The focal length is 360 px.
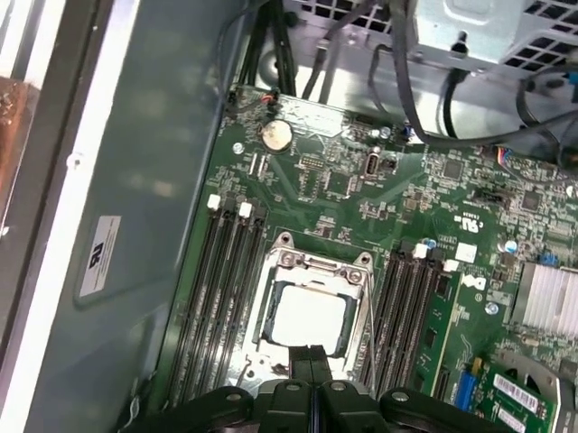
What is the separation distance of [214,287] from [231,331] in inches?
1.25

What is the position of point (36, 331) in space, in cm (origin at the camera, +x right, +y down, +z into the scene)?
(-6.5, 2.9, 9.2)

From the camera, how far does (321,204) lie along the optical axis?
24.4 cm

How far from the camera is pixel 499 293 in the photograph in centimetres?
24.3

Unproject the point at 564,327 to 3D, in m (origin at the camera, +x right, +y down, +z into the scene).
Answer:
(0.182, 0.071, 0.233)

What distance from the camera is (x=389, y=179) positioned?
244 millimetres

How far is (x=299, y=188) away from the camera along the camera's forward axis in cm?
24.4

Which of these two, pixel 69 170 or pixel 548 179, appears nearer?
pixel 69 170

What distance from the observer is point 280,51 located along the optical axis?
0.254 m

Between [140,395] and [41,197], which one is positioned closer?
[41,197]

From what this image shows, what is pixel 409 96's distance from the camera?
194 millimetres

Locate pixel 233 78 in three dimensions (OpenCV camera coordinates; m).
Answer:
(-0.038, -0.102, 0.255)

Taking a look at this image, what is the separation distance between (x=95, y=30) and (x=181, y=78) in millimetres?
73

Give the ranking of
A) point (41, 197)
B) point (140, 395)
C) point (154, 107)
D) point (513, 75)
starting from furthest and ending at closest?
point (513, 75)
point (140, 395)
point (154, 107)
point (41, 197)

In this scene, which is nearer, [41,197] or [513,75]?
[41,197]

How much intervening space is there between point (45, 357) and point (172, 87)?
116mm

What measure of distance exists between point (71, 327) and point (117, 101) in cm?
8.1

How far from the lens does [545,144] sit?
10.07 inches

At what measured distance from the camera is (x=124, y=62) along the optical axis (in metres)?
0.095

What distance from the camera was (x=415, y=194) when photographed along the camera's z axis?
0.244m

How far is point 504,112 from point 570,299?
13.7cm

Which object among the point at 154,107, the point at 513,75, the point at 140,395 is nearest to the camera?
the point at 154,107

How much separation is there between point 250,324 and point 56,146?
6.89 inches
